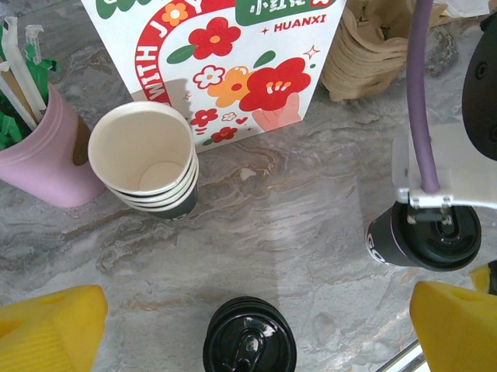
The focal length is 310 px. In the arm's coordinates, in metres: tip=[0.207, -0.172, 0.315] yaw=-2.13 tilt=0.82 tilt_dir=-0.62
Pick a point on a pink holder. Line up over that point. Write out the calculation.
Pink holder: at (39, 166)
Spot straight below the gripper: (241, 303)
Gap right in the picture ≈ -0.199 m
Gap up in the picture ≈ 0.123 m
Picture right, in the arm's axes = (cos(yaw), sin(yaw)) = (cos(-2.13), sin(-2.13)) = (-0.531, -0.848)
Picture up, in the arm's axes = (-sin(yaw), cos(yaw)) = (0.848, -0.531)
Move = gap right * picture right + gap up * picture up = -0.199 * (-0.531, -0.848) + 0.123 * (0.848, -0.531) = (0.210, 0.103) m
New position = tip + move = (0.207, -0.172) + (0.210, 0.103) = (0.417, -0.069) m
Distance to move = sqrt(0.210^2 + 0.103^2) = 0.234 m
Lined up already (within 0.02 m)? 0.234 >= 0.02, so no
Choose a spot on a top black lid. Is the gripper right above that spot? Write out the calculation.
Top black lid: at (249, 339)
Spot straight below the gripper: (241, 303)
Gap right in the picture ≈ 0.009 m
Gap up in the picture ≈ -0.033 m
Picture right, in the arm's axes = (cos(yaw), sin(yaw)) = (cos(-2.13), sin(-2.13)) = (-0.531, -0.848)
Picture up, in the arm's axes = (-sin(yaw), cos(yaw)) = (0.848, -0.531)
Move = gap right * picture right + gap up * picture up = 0.009 * (-0.531, -0.848) + (-0.033) * (0.848, -0.531) = (-0.033, 0.010) m
New position = tip + move = (0.207, -0.172) + (-0.033, 0.010) = (0.174, -0.162) m
Distance to move = sqrt((-0.033)^2 + 0.010^2) = 0.034 m
Lined up (within 0.02 m)? 0.034 >= 0.02, so no
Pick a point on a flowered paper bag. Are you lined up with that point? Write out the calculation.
Flowered paper bag: at (237, 65)
Spot straight below the gripper: (241, 303)
Gap right in the picture ≈ -0.009 m
Gap up in the picture ≈ 0.222 m
Picture right, in the arm's axes = (cos(yaw), sin(yaw)) = (cos(-2.13), sin(-2.13)) = (-0.531, -0.848)
Picture up, in the arm's axes = (-sin(yaw), cos(yaw)) = (0.848, -0.531)
Move = gap right * picture right + gap up * picture up = -0.009 * (-0.531, -0.848) + 0.222 * (0.848, -0.531) = (0.193, -0.110) m
New position = tip + move = (0.207, -0.172) + (0.193, -0.110) = (0.400, -0.282) m
Distance to move = sqrt(0.193^2 + (-0.110)^2) = 0.222 m
Lined up (within 0.02 m)? 0.222 >= 0.02, so no
